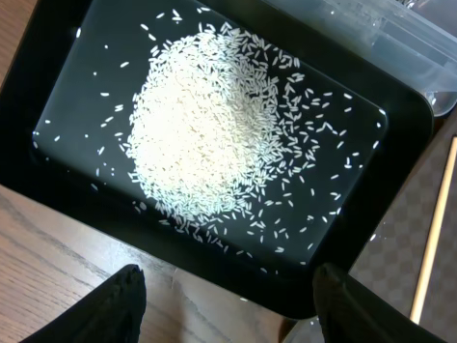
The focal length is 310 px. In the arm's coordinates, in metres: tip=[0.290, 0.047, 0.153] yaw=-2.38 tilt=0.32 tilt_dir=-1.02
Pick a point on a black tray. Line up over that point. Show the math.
Black tray: at (47, 172)
Where the gripper would land: (211, 183)
Error right in the image ~ -0.130 m
Error up in the image ~ 0.008 m
Image right, in the arm's axes = (cos(yaw), sin(yaw)) = (cos(-2.38), sin(-2.38)) = (-0.724, -0.690)
Image up, in the arm's axes = (-sin(yaw), cos(yaw)) = (0.690, -0.724)
Move = error right * image right + error up * image up = -0.130 * (-0.724, -0.690) + 0.008 * (0.690, -0.724) = (0.100, 0.084) m
Goal = tip + move = (0.290, 0.047) + (0.100, 0.084) = (0.390, 0.131) m
Length of the move = sqrt(0.100**2 + 0.084**2) = 0.131 m
Lined up before moving (within 0.02 m)? 0.131 >= 0.02, so no
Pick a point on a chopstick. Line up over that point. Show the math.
Chopstick: at (443, 191)
Where the gripper would land: (211, 183)
Error right in the image ~ 0.202 m
Error up in the image ~ -0.007 m
Image right, in the arm's axes = (cos(yaw), sin(yaw)) = (cos(-2.38), sin(-2.38)) = (-0.724, -0.690)
Image up, in the arm's axes = (-sin(yaw), cos(yaw)) = (0.690, -0.724)
Move = error right * image right + error up * image up = 0.202 * (-0.724, -0.690) + (-0.007) * (0.690, -0.724) = (-0.151, -0.134) m
Goal = tip + move = (0.290, 0.047) + (-0.151, -0.134) = (0.139, -0.087) m
Length of the move = sqrt((-0.151)**2 + (-0.134)**2) = 0.202 m
Lined up before moving (within 0.02 m)? 0.202 >= 0.02, so no
